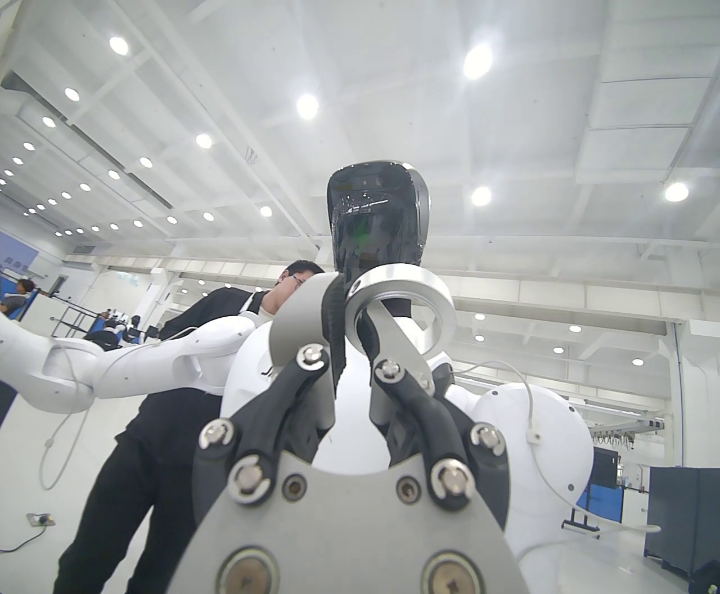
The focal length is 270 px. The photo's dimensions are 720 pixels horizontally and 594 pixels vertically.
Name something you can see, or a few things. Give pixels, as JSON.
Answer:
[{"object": "silver machined metal ring", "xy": [427, 292]}]

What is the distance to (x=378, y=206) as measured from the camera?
16.01 inches

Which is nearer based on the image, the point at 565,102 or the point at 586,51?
the point at 586,51

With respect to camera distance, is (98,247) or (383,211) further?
(98,247)

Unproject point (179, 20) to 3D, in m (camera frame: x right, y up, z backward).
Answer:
(-1.846, 3.019, -2.595)

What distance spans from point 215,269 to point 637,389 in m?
9.995

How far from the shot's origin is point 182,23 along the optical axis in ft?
8.597

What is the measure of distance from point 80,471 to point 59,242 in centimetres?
768.2

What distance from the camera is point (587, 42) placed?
211.9cm

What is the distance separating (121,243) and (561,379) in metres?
11.257

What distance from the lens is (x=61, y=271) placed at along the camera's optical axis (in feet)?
20.563

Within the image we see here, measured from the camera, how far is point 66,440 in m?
2.285

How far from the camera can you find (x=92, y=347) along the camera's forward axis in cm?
46.4

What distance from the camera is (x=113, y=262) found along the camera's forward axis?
6603 mm

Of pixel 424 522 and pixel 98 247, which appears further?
pixel 98 247

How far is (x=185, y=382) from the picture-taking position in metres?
0.480

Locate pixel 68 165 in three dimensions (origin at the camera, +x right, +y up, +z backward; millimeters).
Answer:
(-5501, 2640, -4764)

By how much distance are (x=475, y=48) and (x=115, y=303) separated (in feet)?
27.396
